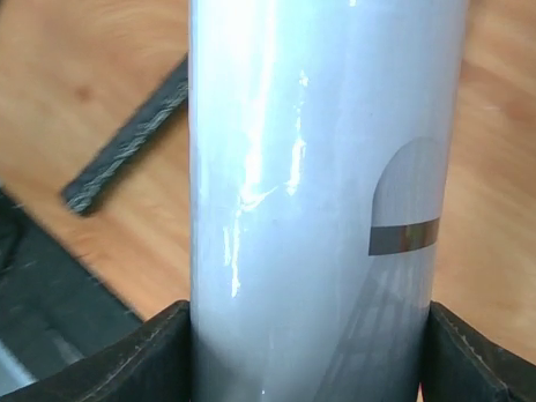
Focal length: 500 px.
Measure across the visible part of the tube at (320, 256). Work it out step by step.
Actual size ~ 5.6 cm
Endpoints: (192, 256), (433, 256)
Size in the image = 433 - 192 = 241 px
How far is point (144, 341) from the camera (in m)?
0.110
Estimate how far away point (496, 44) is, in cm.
27.7
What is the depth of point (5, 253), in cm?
43.4
